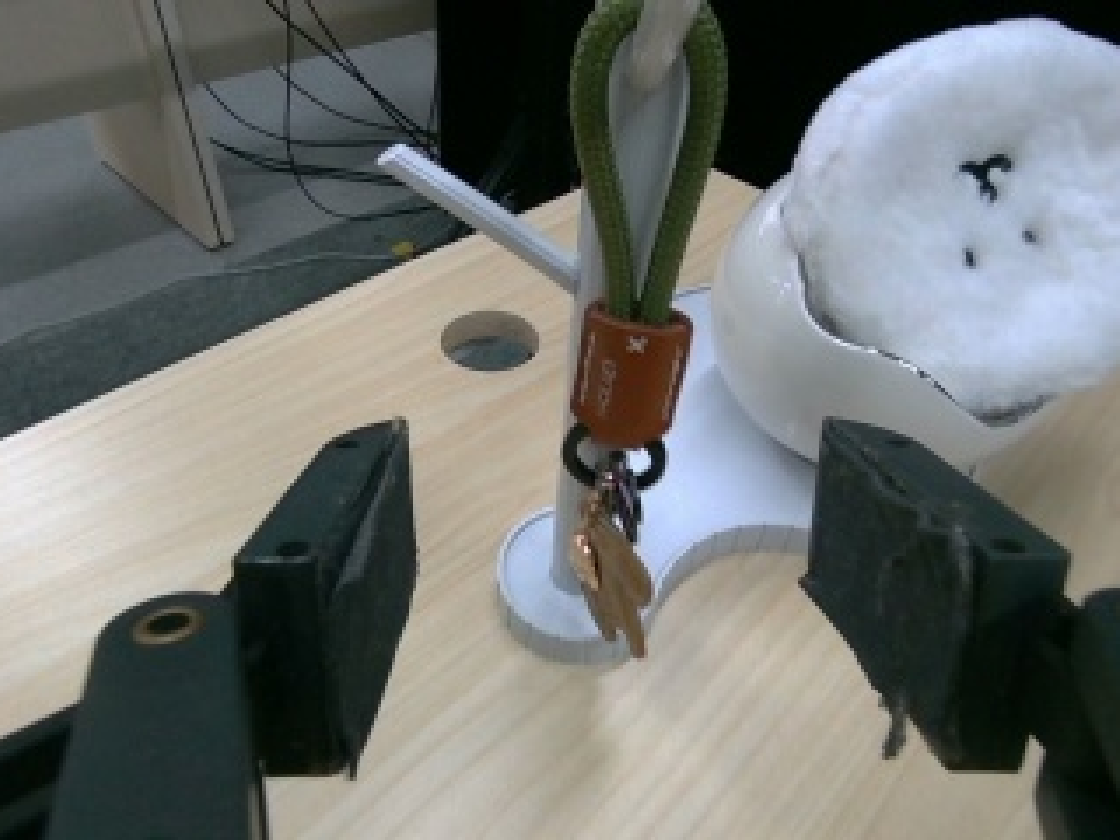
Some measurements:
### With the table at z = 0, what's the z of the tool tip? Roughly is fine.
~0.16 metres

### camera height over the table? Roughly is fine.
~0.24 metres

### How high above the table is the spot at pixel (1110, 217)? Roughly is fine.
~0.12 metres

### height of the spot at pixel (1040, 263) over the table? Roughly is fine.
~0.10 metres

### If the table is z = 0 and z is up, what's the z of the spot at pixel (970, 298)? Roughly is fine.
~0.10 metres

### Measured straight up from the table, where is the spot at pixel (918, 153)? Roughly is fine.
~0.14 metres

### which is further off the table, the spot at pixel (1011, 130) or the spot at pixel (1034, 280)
the spot at pixel (1011, 130)

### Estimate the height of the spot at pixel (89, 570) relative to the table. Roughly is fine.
~0.00 metres

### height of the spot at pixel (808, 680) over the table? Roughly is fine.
~0.00 metres

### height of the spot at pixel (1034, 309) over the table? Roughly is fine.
~0.09 metres

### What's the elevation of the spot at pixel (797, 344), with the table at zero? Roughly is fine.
~0.08 metres

